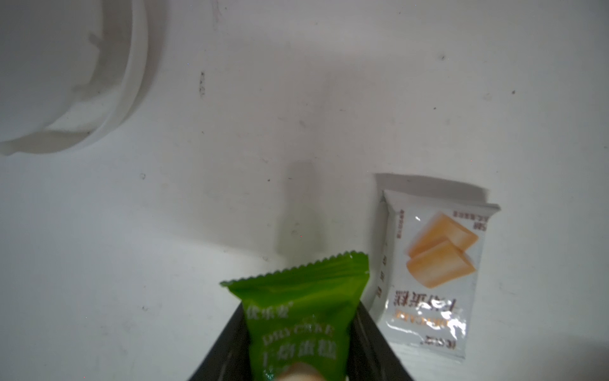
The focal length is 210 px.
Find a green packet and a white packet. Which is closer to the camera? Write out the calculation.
Green packet: pixel (301, 302), depth: about 7.0 cm
White packet: pixel (432, 250), depth: about 10.0 cm
Depths: 7.0 < 10.0
Closer to the camera: green packet
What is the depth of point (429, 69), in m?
0.102
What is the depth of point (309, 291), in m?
0.071
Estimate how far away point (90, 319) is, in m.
0.134
